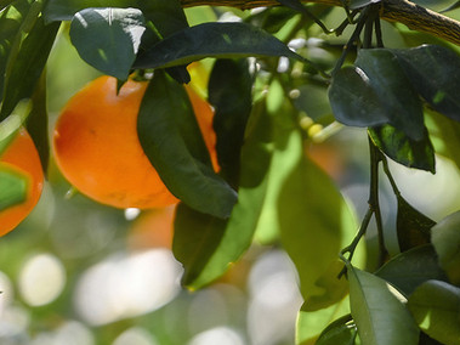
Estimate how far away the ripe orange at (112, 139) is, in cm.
144.7
